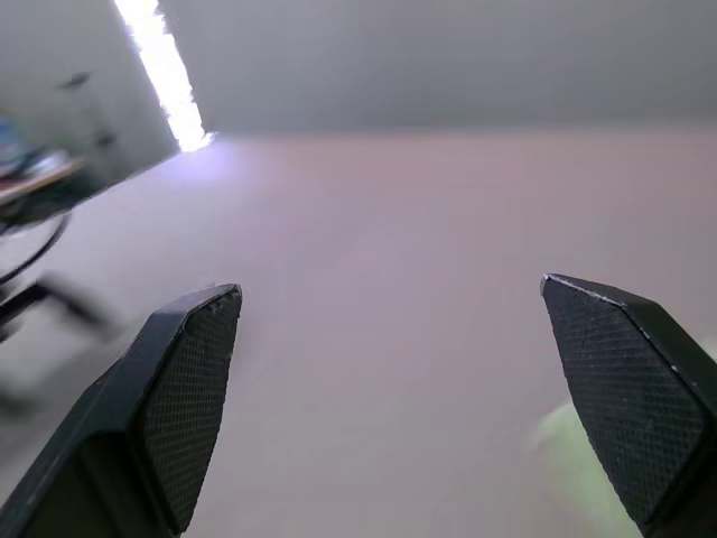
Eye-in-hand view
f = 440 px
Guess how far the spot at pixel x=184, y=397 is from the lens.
Maybe 7.0 centimetres.
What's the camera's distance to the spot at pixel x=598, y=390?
8.1 centimetres, roughly.
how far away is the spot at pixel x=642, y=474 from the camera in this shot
Roughly 6.8 centimetres.
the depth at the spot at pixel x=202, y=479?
7.6 centimetres from the camera.
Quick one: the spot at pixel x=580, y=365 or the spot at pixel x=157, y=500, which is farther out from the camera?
The spot at pixel x=580, y=365.
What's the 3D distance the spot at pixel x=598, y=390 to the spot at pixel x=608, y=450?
approx 1.0 centimetres
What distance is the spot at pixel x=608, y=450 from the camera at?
7.7 centimetres from the camera.
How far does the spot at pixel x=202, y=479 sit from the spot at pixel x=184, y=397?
It comes to 1.7 centimetres.
